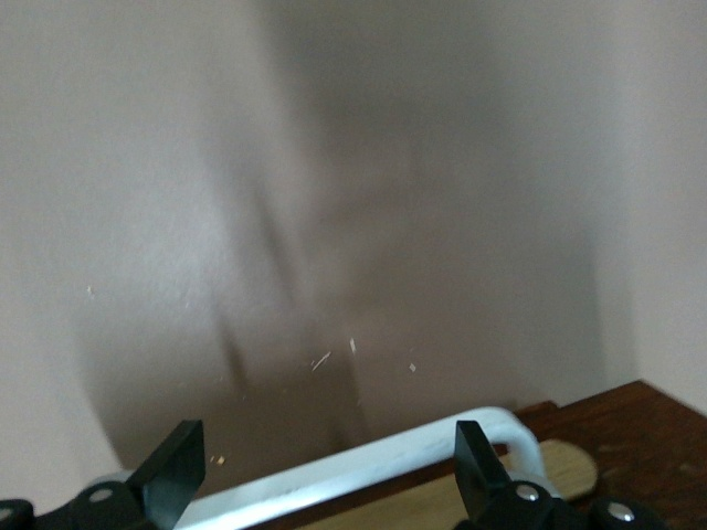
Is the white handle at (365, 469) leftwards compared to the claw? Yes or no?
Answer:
No.
